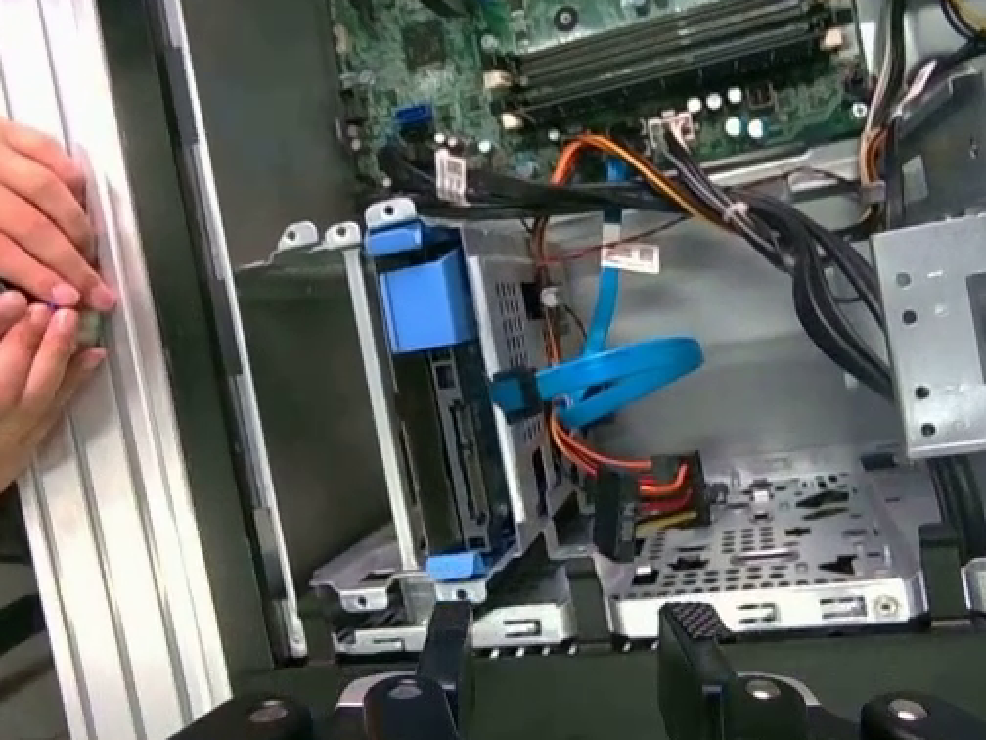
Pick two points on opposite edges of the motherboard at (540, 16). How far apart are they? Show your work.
True size ≈ 24.9 cm
Opposite edges: (333, 16), (853, 16)
Apparent size = 853 - 333 = 520 px
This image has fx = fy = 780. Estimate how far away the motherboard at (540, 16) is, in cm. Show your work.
Distance from the camera = focal length · true size / apparent size = 780 · 24.9 / 520 = 37.4 cm
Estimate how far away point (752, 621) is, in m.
0.215
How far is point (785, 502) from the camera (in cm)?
32.7
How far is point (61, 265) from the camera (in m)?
0.448
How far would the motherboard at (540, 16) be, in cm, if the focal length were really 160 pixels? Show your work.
Distance from the camera = focal length · true size / apparent size = 160 · 24.9 / 520 = 7.7 cm
